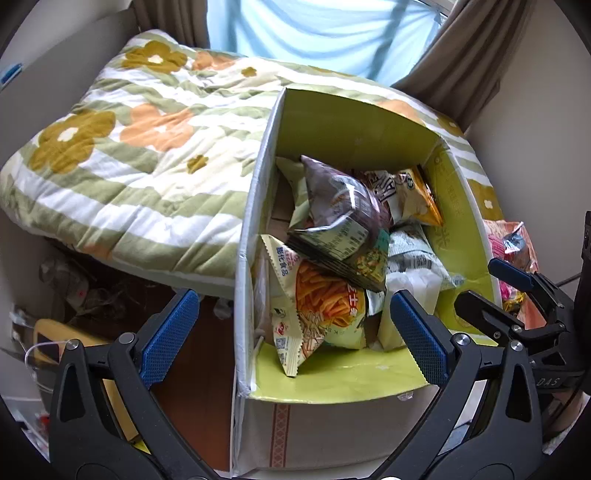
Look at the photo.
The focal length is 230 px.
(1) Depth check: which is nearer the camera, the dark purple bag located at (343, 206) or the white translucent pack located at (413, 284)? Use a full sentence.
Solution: Of the white translucent pack located at (413, 284) and the dark purple bag located at (343, 206), the one nearer the lens is the dark purple bag.
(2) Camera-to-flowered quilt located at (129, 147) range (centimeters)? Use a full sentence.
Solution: The flowered quilt located at (129, 147) appears at a camera distance of 52 centimetres.
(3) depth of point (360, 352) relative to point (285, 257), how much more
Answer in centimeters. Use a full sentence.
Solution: Along the depth axis, point (360, 352) lies beyond point (285, 257) by 3 centimetres.
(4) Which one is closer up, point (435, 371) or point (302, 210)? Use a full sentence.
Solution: Comparing point (435, 371) with point (302, 210), the nearer to the camera is point (435, 371).
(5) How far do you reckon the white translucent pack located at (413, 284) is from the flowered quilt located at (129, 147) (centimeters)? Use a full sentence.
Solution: The segment joining the white translucent pack located at (413, 284) and the flowered quilt located at (129, 147) has a length of 76 centimetres.
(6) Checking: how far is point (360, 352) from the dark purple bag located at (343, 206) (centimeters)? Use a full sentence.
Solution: As the crow flies, point (360, 352) to the dark purple bag located at (343, 206) is 17 centimetres.
